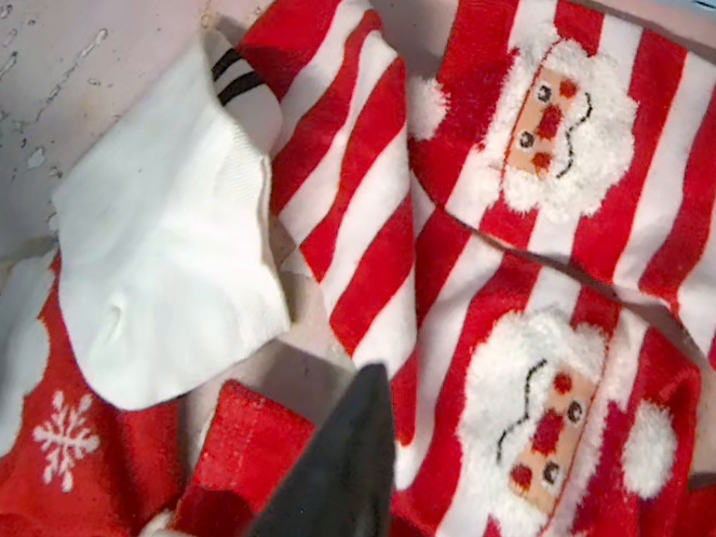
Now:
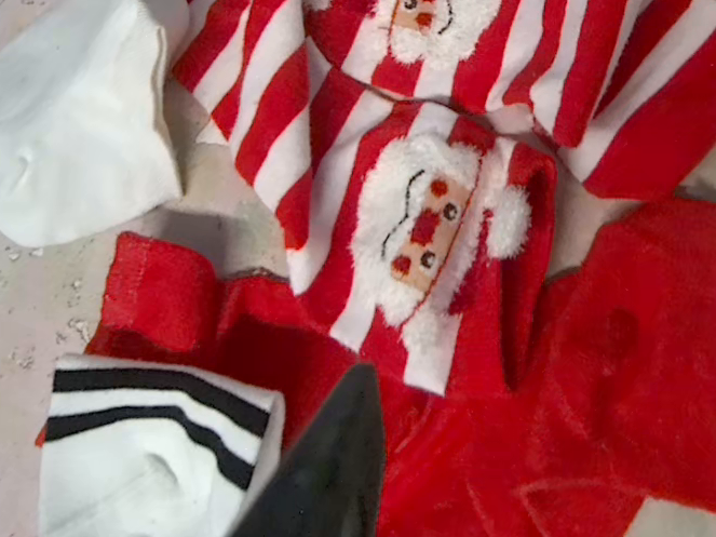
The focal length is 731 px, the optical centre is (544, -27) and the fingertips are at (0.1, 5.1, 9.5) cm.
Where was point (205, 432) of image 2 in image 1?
out of view
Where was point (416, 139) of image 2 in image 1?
[535, 317]
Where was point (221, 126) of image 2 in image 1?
[312, 264]
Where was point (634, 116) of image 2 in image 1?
out of view
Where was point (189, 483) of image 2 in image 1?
out of view
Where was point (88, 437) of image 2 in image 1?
out of view
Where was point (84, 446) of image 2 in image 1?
out of view
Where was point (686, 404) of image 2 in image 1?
out of view
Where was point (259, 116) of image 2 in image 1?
[361, 273]
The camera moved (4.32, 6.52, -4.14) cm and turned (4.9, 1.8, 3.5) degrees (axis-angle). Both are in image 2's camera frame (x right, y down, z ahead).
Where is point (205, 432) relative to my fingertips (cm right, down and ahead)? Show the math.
In image 1: out of view, so can't triangulate
Estimated depth ≈ 23.5 cm
Right of the camera ≈ -11.0 cm
Down from the camera ≈ 13.8 cm
From the fingertips = (right, down, depth) - fingertips = (-11.0, 13.8, 23.5) - (0.1, 5.1, 9.5) = (-11.1, 8.7, 14.0) cm
Is that point where the fingertips would close? no
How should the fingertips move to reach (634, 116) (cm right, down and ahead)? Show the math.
In image 1: out of view, so can't triangulate
Estimated depth ≈ 25.6 cm
Right of the camera ≈ 3.1 cm
Down from the camera ≈ 4.7 cm
From the fingertips = (right, down, depth) - fingertips = (3.1, 4.7, 25.6) - (0.1, 5.1, 9.5) = (3.0, -0.4, 16.1) cm
Is that point where the fingertips would close? no
